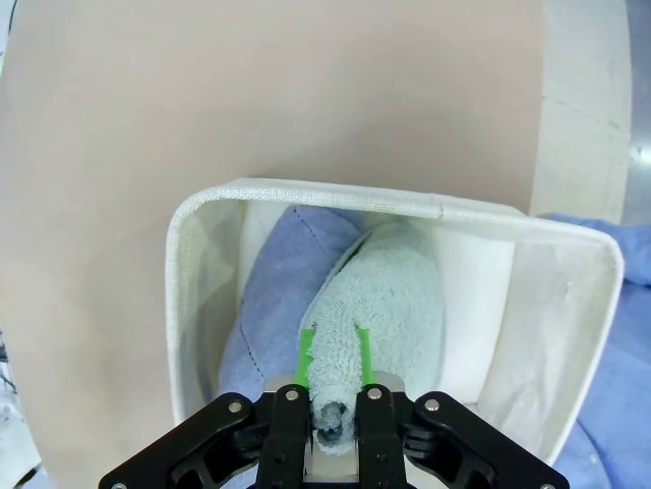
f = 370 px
[request] How far from the camera would you say the spot at (354, 102) is?
[reply] About 29.8 cm from the camera.
[request] Less than 200 cm from the camera: is that where the spot at (588, 38) is? Yes or no?
[reply] yes
[request] Give me the range from the camera to the spot at (631, 127).
[reply] About 111.5 cm from the camera.
